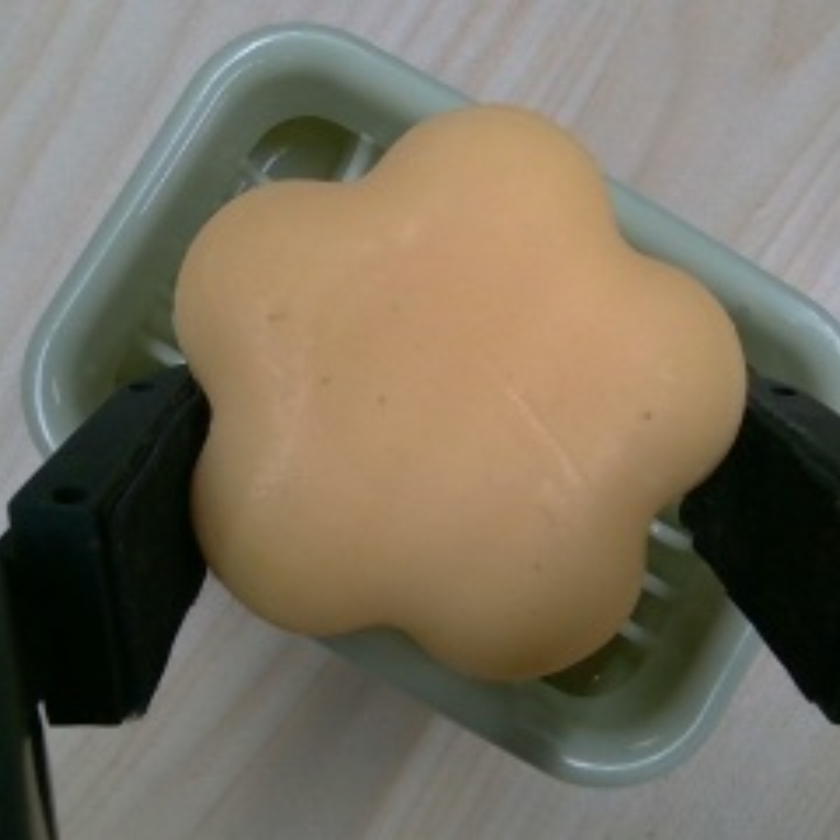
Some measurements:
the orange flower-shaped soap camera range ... 0.077 m.
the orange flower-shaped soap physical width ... 0.055 m.
